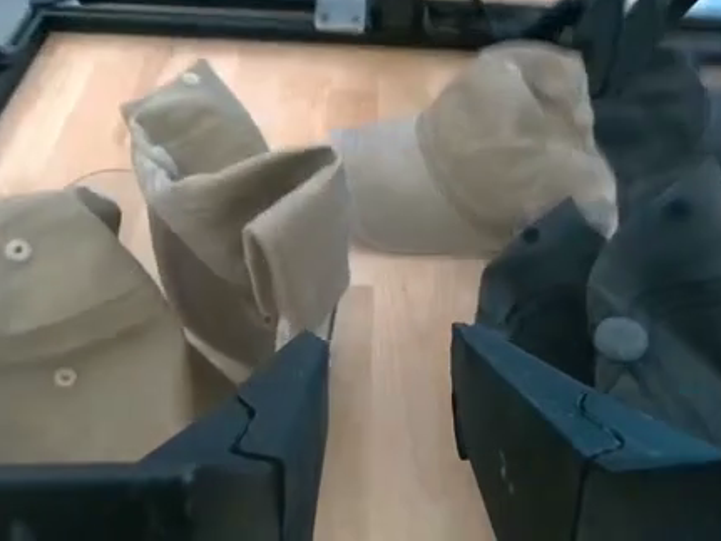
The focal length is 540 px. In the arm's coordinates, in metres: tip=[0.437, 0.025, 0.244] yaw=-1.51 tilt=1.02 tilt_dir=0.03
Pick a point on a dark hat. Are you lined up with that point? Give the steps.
Dark hat: at (666, 257)
Spot straight below the gripper: below the picture
Gap right in the picture ~ 0.126 m
Gap up in the picture ~ 0.078 m
Picture right, in the arm's axes = (cos(yaw), sin(yaw)) = (cos(-1.51), sin(-1.51)) = (0.061, -0.998)
Picture up, in the arm's axes = (-sin(yaw), cos(yaw)) = (0.998, 0.061)
Move = gap right * picture right + gap up * picture up = 0.126 * (0.061, -0.998) + 0.078 * (0.998, 0.061) = (0.086, -0.121) m
Goal = tip + move = (0.437, 0.025) + (0.086, -0.121) = (0.523, -0.096) m
Length of the move = sqrt(0.086**2 + (-0.121)**2) = 0.148 m
Lined up (within 0.02 m)? 0.148 >= 0.02, so no
